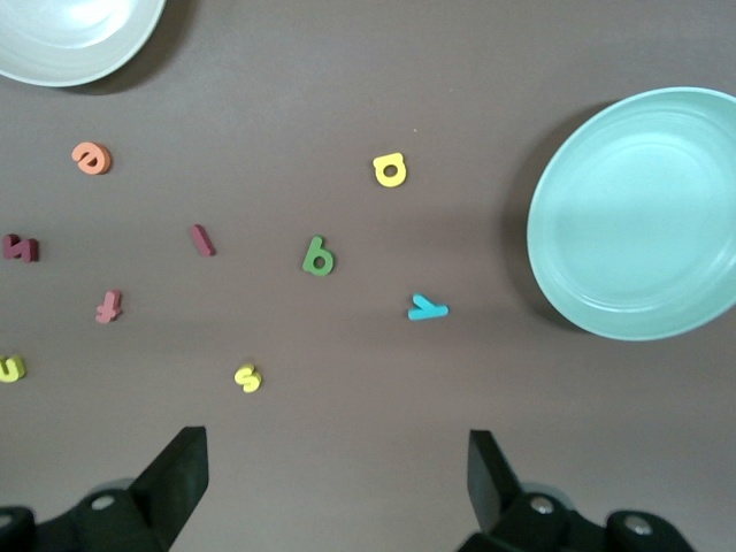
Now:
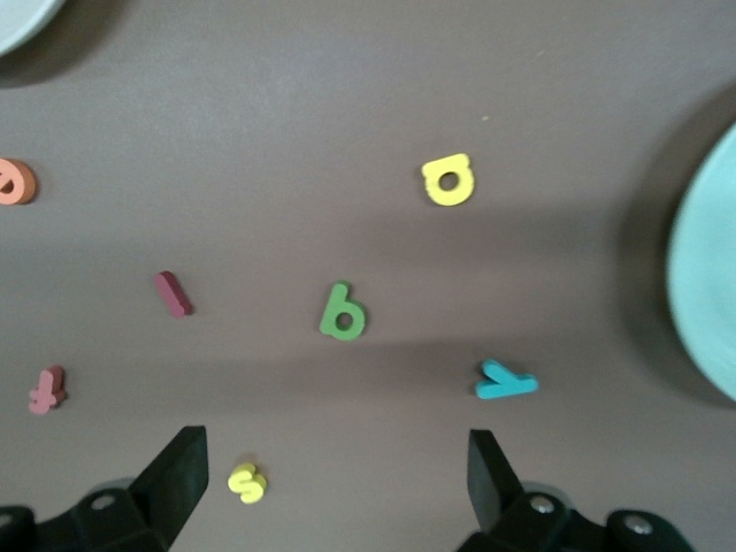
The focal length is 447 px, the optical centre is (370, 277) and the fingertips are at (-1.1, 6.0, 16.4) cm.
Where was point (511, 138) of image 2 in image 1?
[431, 144]
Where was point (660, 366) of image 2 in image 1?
[531, 300]
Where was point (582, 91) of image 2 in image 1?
[477, 116]
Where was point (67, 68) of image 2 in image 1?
[138, 83]
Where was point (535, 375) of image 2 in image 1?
[447, 304]
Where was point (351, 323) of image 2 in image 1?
[324, 264]
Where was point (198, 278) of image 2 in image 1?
[220, 230]
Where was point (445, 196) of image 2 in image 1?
[387, 180]
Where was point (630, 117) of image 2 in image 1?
[507, 136]
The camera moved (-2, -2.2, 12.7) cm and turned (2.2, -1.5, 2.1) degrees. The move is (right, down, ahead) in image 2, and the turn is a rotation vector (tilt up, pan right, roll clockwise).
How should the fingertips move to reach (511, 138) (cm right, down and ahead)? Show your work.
Match in image 1: (431, 144)
Lens distortion: small
Corrected for the turn = (431, 144) rotated by (-2.2, 1.5, -2.1) degrees = (438, 160)
Disparity in x = 438 - 511 = -73 px
Pixels from centre = 438 - 370 = 68 px
Depth = (focal length × move right - pixels from centre × move ahead) / disparity = (447 × (-2) - 68 × 12.7) / (-73) = (-894 - 863.6) / (-73) = -1757.6 / (-73) = 24.1 cm
Right of the camera = (x - centre x) × depth / focal length = (511 - 370) × 24.1 / 447 = 7.6 cm
Down from the camera = (y - centre y) × depth / focal length = (138 - 277) × 24.1 / 447 = -7.5 cm
From the fingertips = (right, down, depth) - fingertips = (7.6, -7.5, 24.1) - (-1.1, 6.0, 16.4) = (8.7, -13.5, 7.7) cm
If I closed now, would that point be between the fingertips? no
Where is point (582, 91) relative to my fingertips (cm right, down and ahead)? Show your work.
Match in image 1: (477, 116)
Lens distortion: small
Corrected for the turn = (477, 116) rotated by (-2.2, 1.5, -2.1) degrees = (482, 130)
Disparity in x = 482 - 582 = -100 px
Pixels from centre = 482 - 370 = 112 px
Depth = (focal length × move right - pixels from centre × move ahead) / disparity = (447 × (-2) - 112 × 12.7) / (-100) = (-894 - 1422.4) / (-100) = -2316.4 / (-100) = 23.2 cm
Right of the camera ≈ 11.1 cm
Down from the camera ≈ -9.8 cm
From the fingertips = (right, down, depth) - fingertips = (11.1, -9.8, 23.2) - (-1.1, 6.0, 16.4) = (12.2, -15.8, 6.8) cm
If I closed now, would that point be between the fingertips? no
